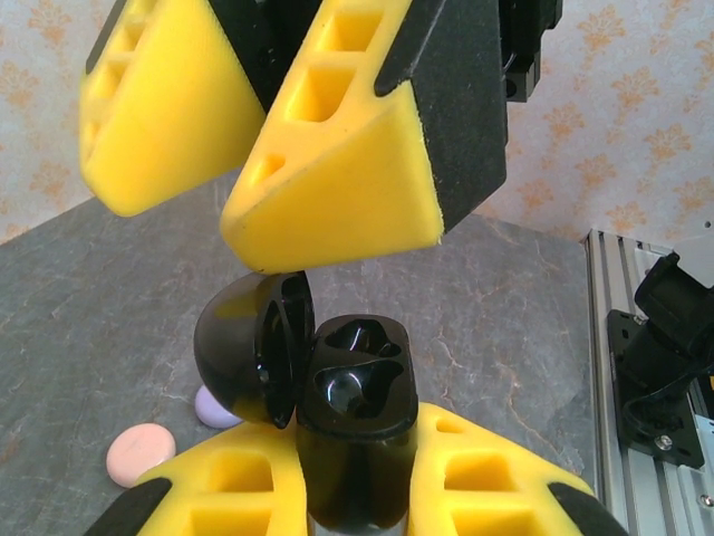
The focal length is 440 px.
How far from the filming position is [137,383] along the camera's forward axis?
0.41m

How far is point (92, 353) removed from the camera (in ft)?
1.40

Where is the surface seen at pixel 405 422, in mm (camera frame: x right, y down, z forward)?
(8, 23, 66)

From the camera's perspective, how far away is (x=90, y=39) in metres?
0.60

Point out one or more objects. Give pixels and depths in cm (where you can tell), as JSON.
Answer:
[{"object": "black charging case", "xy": [357, 426], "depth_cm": 6.5}, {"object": "lavender round case", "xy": [213, 410]}, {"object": "pink round case", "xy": [140, 452], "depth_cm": 33.6}]

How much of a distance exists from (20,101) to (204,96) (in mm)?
585

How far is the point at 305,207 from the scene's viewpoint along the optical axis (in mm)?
74

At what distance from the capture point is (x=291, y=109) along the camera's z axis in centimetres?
7.6

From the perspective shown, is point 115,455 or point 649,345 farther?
point 649,345

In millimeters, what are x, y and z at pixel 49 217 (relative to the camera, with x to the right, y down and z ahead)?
(-428, -73, 617)

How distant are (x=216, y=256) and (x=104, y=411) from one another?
237 millimetres

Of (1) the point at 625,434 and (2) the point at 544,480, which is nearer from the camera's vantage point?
(2) the point at 544,480

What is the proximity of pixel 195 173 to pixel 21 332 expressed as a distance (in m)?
0.44

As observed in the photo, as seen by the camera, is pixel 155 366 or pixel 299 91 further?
pixel 155 366

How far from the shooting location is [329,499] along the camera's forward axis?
0.07 metres

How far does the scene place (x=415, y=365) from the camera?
456mm

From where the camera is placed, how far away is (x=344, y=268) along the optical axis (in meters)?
0.57

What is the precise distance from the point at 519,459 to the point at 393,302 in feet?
1.53
